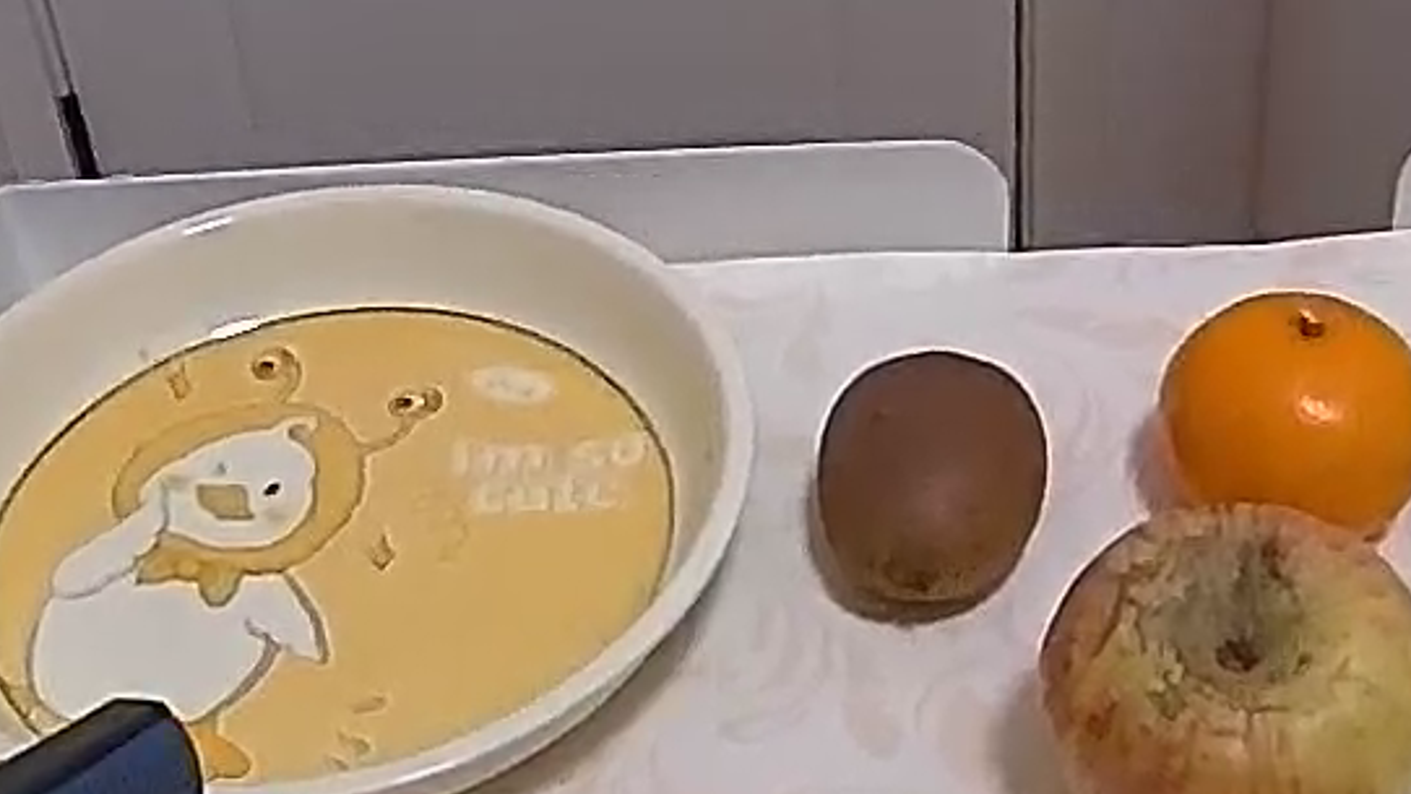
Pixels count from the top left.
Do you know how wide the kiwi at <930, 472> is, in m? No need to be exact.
Roughly 0.05 metres.
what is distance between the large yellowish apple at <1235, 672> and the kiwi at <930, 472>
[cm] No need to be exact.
approx 10 centimetres
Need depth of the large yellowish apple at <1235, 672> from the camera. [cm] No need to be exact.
It's about 33 centimetres away.
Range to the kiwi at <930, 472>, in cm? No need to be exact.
Somewhere near 41 centimetres.
